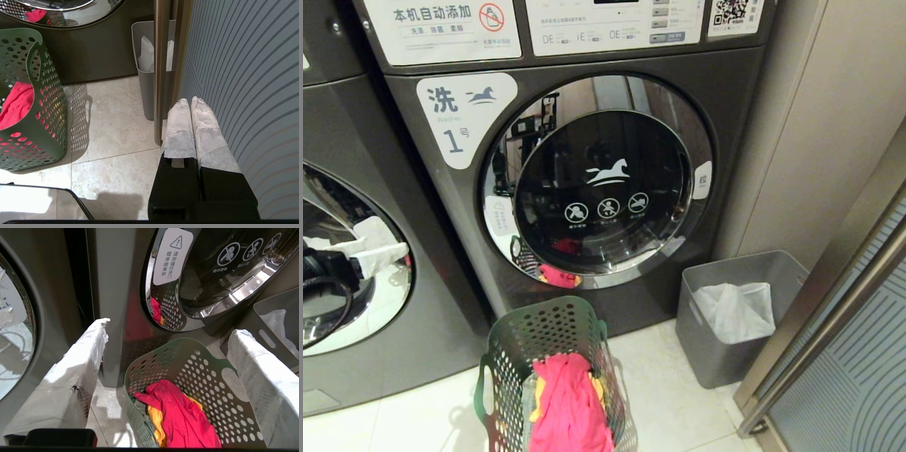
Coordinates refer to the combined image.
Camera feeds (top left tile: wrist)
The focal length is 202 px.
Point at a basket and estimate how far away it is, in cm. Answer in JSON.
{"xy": [48, 102], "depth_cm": 60.7}
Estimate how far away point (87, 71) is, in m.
0.861
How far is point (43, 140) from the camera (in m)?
0.585
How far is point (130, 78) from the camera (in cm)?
95.9
